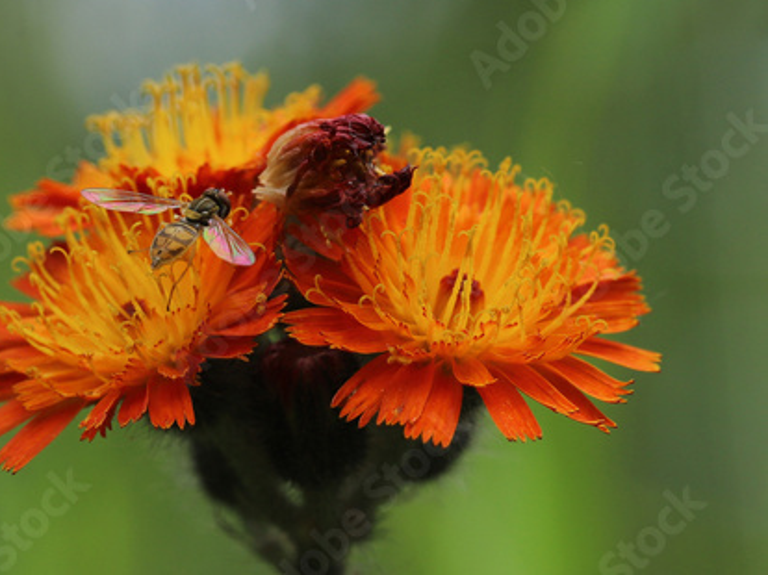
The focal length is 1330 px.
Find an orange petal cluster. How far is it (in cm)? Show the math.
Pixel: (470, 303)
Edge pixels: (295, 281), (637, 321)
Apparent span = √((637 - 295)² + (321 - 281)²) = 344 px
Physical span ≈ 1.9 cm
Distance from the camera = focal length × physical span / apparent span = 1330 × 1.9 / 344 = 7.3 cm
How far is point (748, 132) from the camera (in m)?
0.111
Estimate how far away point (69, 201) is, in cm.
8.6
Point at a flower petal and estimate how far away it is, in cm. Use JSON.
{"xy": [511, 412], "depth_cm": 7.0}
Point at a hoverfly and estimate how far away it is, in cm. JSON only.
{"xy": [182, 227], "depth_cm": 7.1}
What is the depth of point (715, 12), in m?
0.111
